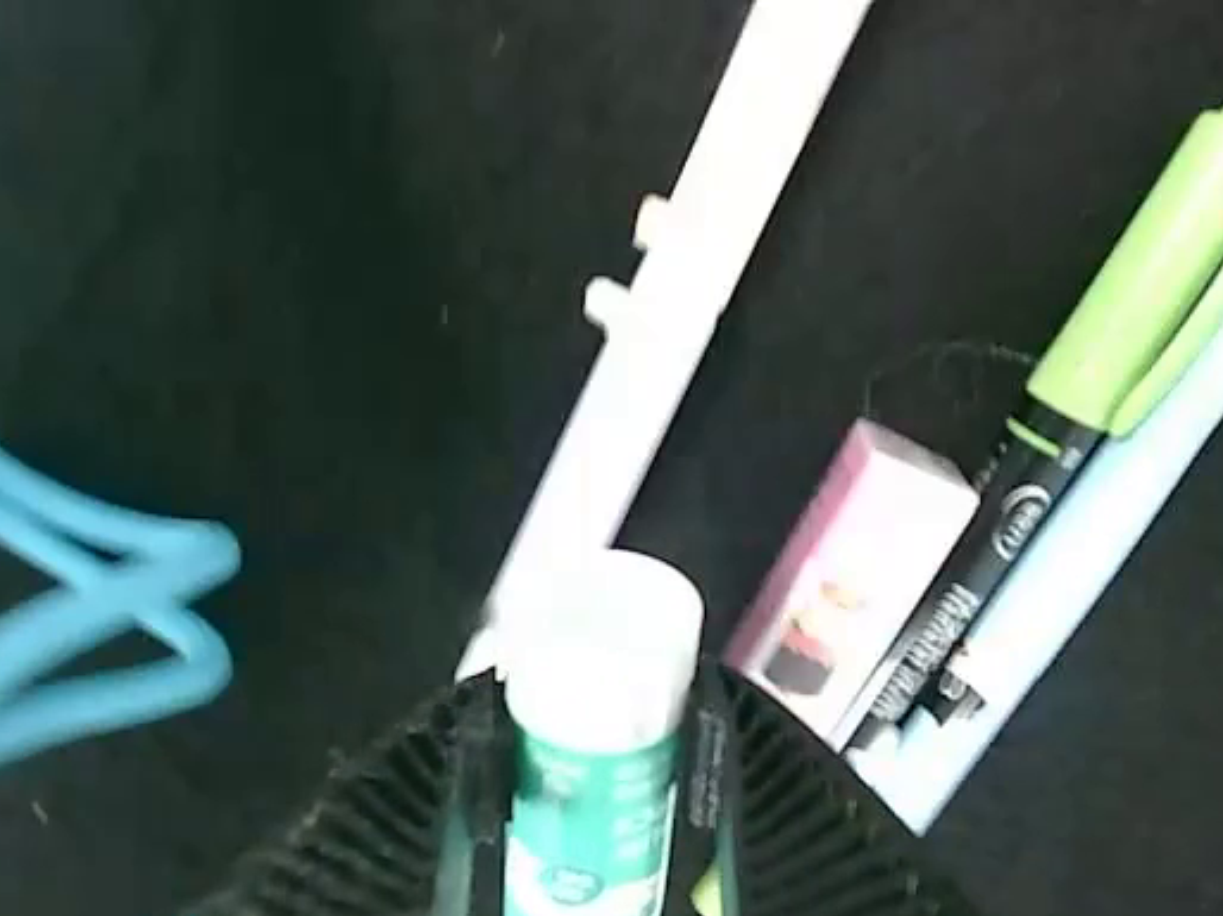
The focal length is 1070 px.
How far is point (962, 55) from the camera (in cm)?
13.7
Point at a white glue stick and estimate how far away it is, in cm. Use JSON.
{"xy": [591, 879], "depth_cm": 12.9}
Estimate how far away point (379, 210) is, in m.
0.148
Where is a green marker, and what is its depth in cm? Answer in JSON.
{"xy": [1119, 336], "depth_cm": 14.2}
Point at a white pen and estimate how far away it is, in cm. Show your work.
Pixel: (681, 312)
Opposite edges: (585, 301), (701, 356)
Size in pixels = sqrt((701 - 585)**2 + (356 - 301)**2) = 128 px
True size ~ 1.8 cm
Depth = focal length * true size / size in pixels = 1070 * 1.8 / 128 = 15.0 cm
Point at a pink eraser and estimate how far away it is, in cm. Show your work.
Pixel: (845, 572)
Opposite edges: (789, 543), (909, 611)
Size in pixels = sqrt((909 - 789)**2 + (611 - 543)**2) = 138 px
True size ~ 2.0 cm
Depth = focal length * true size / size in pixels = 1070 * 2.0 / 138 = 15.5 cm
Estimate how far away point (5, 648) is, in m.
0.168
